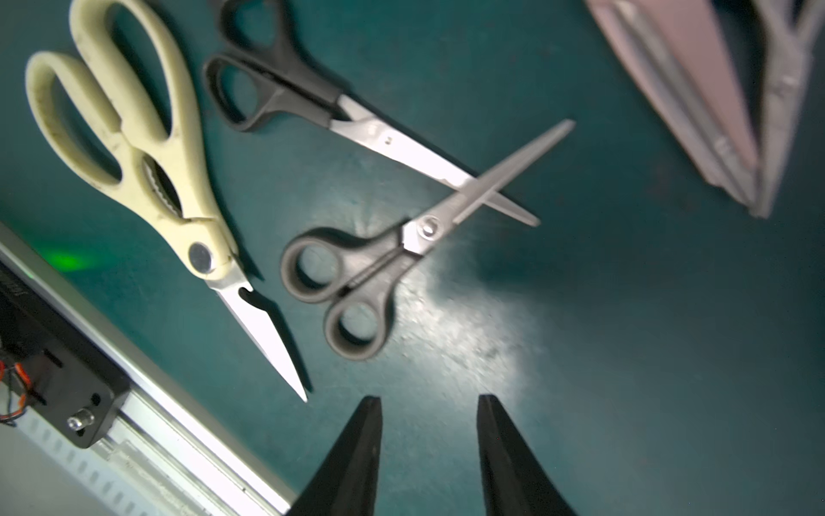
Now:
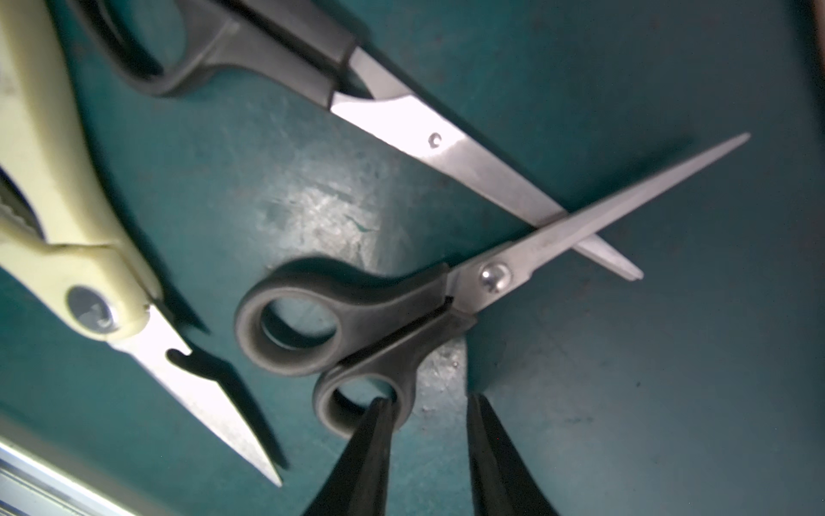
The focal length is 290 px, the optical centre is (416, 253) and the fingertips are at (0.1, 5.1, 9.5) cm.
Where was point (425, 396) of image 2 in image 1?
[403, 327]
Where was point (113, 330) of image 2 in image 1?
[211, 271]
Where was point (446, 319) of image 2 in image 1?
[404, 259]
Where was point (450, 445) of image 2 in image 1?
[424, 370]
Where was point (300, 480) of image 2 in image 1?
[320, 402]
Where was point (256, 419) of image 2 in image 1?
[291, 346]
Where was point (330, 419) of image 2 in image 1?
[334, 340]
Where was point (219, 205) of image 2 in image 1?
[272, 193]
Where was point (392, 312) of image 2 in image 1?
[371, 255]
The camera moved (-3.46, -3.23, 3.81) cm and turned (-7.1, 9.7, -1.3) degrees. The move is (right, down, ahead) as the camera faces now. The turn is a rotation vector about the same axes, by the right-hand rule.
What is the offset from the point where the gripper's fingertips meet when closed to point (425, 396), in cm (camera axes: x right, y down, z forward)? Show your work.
Same point in image 1: (403, 327)
Lens distortion: small
Without the rotation = (403, 327) rotated by (7.1, -9.7, 1.3) degrees = (353, 290)
Parallax in y = 290 - 396 = -106 px
Pixels from centre = 290 - 253 = 37 px
Depth = (focal length * move down - pixels from centre * move ahead) / parallax = (290 * (-3.23) - 37 * 3.81) / (-106) = (-936.7 - 140.97) / (-106) = -1077.67 / (-106) = 10.2 cm
Right of the camera: about 0.3 cm
Down from the camera: about 4.7 cm
From the fingertips = (right, down, depth) - fingertips = (0.3, 4.7, 10.2) - (0.1, 5.1, 9.5) = (0.2, -0.4, 0.7) cm
Would the fingertips close on that exact spot? maybe
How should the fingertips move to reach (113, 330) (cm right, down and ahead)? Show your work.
Same point in image 1: (211, 271)
Lens distortion: small
Without the rotation = (211, 271) rotated by (7.1, -9.7, 1.3) degrees = (126, 229)
Parallax in y = 229 - 330 = -101 px
Pixels from centre = 229 - 253 = -24 px
Depth = (focal length * move down - pixels from centre * move ahead) / parallax = (290 * (-3.23) - (-24) * 3.81) / (-101) = (-936.7 - (-91.44)) / (-101) = -845.26 / (-101) = 8.4 cm
Right of the camera = (x - centre x) * depth / focal length = (113 - 416) * 8.4 / 290 = -8.8 cm
Down from the camera = (y - centre y) * depth / focal length = (330 - 253) * 8.4 / 290 = 2.2 cm
From the fingertips = (right, down, depth) - fingertips = (-8.8, 2.2, 8.4) - (0.1, 5.1, 9.5) = (-8.9, -2.9, -1.1) cm
Would the fingertips close on that exact spot? no
